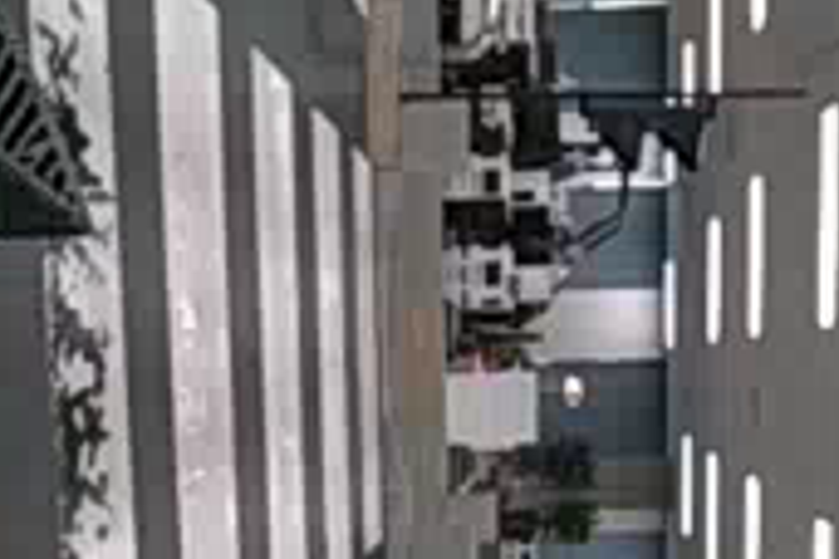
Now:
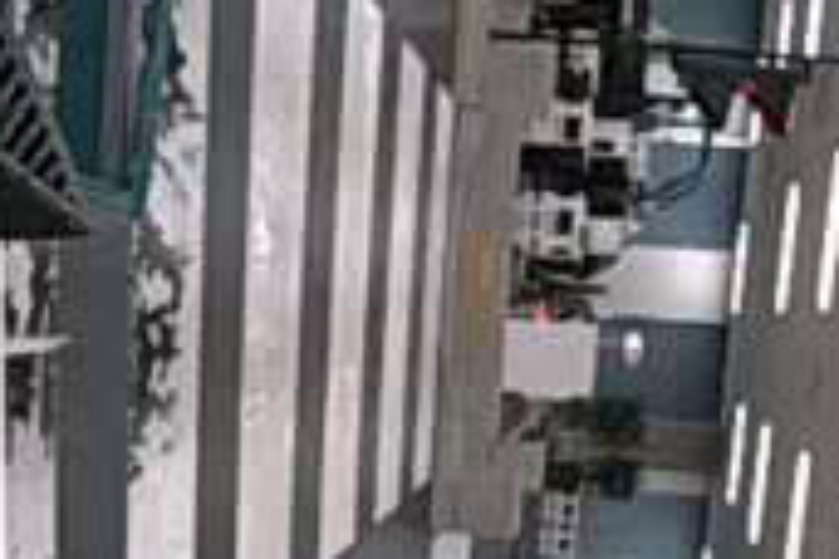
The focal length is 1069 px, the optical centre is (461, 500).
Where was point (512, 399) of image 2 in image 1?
[459, 452]
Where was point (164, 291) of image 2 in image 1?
[85, 374]
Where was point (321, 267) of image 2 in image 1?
[249, 338]
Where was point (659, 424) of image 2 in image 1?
[608, 463]
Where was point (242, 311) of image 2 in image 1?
[171, 388]
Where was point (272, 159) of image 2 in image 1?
[188, 236]
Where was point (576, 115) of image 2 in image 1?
[494, 168]
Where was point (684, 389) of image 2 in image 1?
[628, 427]
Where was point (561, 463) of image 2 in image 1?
[514, 511]
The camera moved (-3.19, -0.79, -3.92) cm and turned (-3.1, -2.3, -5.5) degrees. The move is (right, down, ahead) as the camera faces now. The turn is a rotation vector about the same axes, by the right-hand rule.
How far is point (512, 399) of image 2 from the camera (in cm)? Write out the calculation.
Same point in image 1: (459, 452)
Lens distortion: small
Corrected for the turn = (459, 452) rotated by (3.1, 2.3, 5.5) degrees = (509, 396)
Shift in x = 509 - 512 = -3 px, too small to triangulate
Estimated depth ≈ 930.5 cm
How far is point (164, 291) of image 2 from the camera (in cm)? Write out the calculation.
Same point in image 1: (85, 374)
Lens distortion: small
Corrected for the turn = (85, 374) rotated by (3.1, 2.3, 5.5) degrees = (146, 284)
Shift in x = 146 - 164 = -18 px
Pixels from centre = 146 - 461 = -315 px
Depth = (focal length × move right - pixels from centre × move ahead) / shift = (1069 × (-3.19) - (-315) × (-3.92)) / (-18) = (-3410.11 - 1234.8) / (-18) = -4644.91 / (-18) = 258.1 cm
